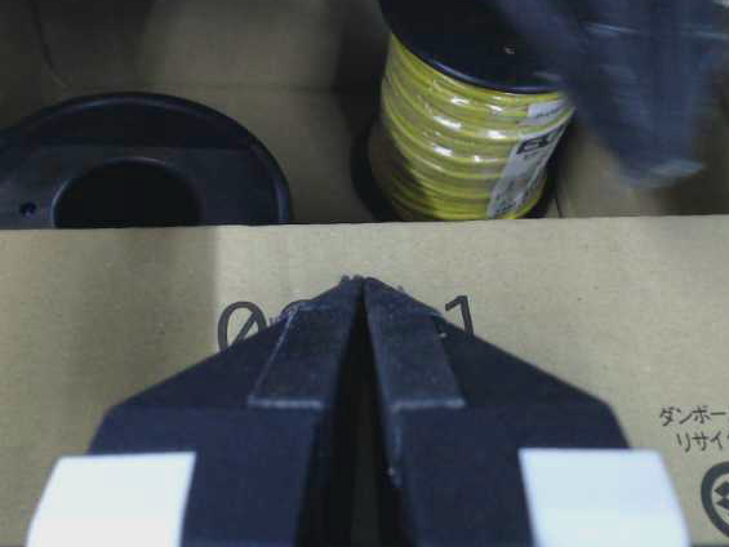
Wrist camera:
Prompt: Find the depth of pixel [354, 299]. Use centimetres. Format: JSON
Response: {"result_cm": 14.5}

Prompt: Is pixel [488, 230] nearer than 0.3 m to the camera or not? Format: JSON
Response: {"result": true}

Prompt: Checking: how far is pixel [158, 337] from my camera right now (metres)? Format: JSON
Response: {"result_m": 0.165}

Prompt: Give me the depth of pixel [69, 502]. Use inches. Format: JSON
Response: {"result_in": 3.1}

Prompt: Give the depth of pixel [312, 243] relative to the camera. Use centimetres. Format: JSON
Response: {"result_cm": 17.9}

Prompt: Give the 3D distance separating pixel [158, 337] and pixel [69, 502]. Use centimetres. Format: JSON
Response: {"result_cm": 8.8}

